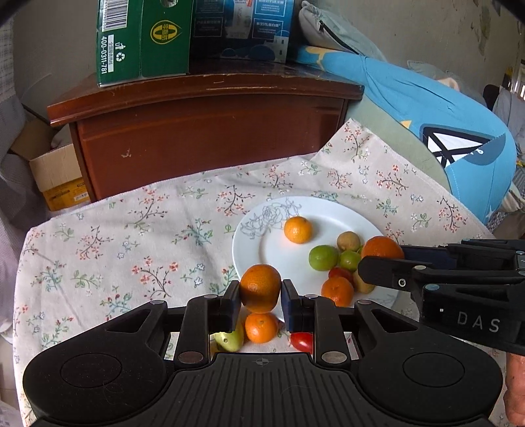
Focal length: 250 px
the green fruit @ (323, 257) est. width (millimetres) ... 32
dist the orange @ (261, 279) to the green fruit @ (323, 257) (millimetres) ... 126
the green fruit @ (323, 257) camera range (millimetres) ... 250
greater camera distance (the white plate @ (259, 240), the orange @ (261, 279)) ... white plate
